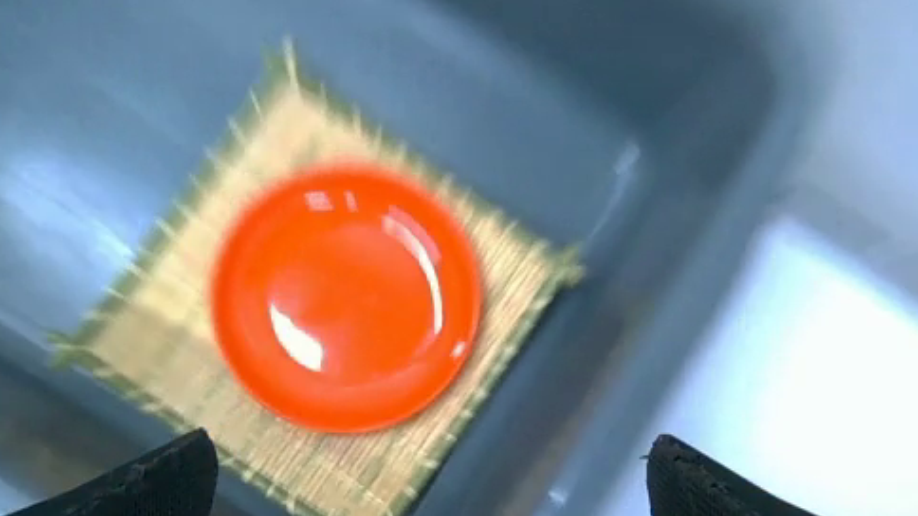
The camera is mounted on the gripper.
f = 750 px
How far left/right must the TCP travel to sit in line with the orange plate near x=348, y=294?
Approximately 61 millimeters to the left.

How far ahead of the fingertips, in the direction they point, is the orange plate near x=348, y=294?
I'd say 227 millimeters.

